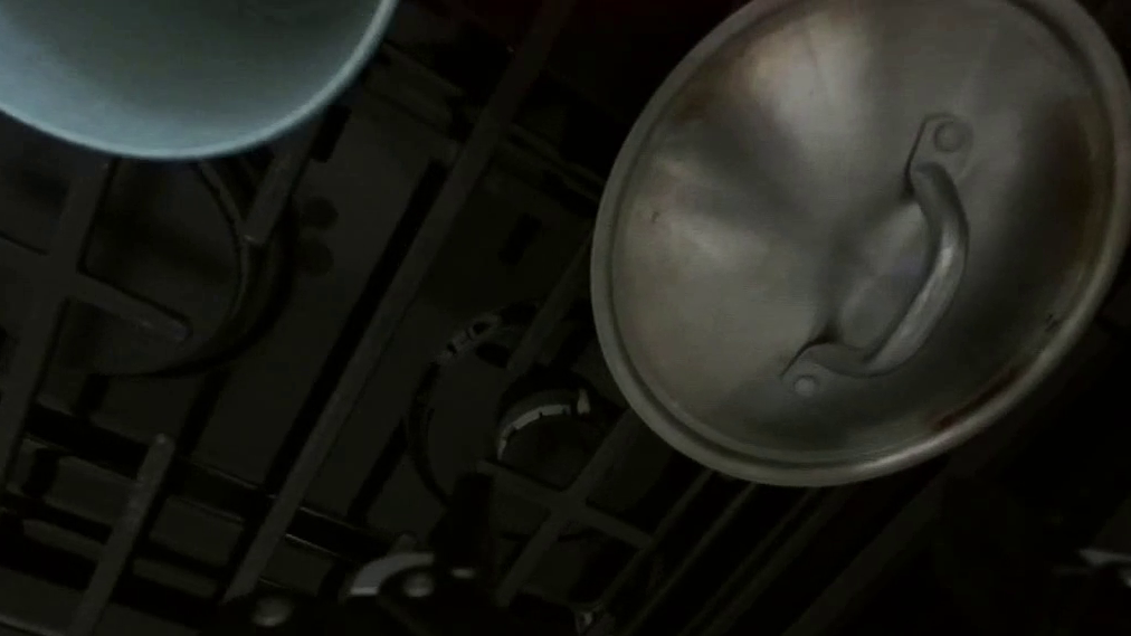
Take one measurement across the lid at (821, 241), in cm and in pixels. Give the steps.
Physical span ≈ 19.2 cm
Edges: (596, 241), (1124, 241)
Span in the image = 1124 − 596 = 528 px
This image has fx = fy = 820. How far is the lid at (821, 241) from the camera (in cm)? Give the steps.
Depth = focal length × physical span / span in the image = 820 × 19.2 / 528 = 29.8 cm
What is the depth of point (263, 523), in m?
0.373
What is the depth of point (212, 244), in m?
0.314
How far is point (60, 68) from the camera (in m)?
0.143
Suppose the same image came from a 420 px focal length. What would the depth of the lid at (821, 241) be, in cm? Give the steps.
Depth = focal length × physical span / span in the image = 420 × 19.2 / 528 = 15.3 cm
